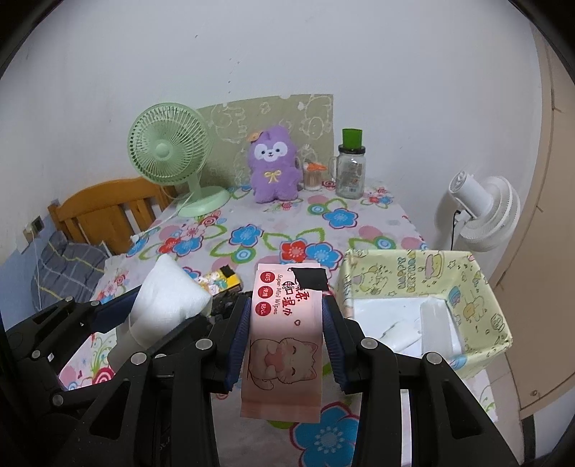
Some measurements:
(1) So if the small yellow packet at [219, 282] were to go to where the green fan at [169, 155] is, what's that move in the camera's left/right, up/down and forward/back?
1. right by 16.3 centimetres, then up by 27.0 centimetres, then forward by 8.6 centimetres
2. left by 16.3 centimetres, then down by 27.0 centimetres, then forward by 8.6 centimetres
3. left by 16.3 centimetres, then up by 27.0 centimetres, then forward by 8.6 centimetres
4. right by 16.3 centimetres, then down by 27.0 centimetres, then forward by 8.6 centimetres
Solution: 3. left by 16.3 centimetres, then up by 27.0 centimetres, then forward by 8.6 centimetres
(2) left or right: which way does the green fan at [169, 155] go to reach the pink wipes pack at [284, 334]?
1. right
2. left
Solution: 1. right
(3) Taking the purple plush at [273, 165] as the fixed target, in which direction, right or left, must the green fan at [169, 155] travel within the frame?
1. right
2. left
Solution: 1. right
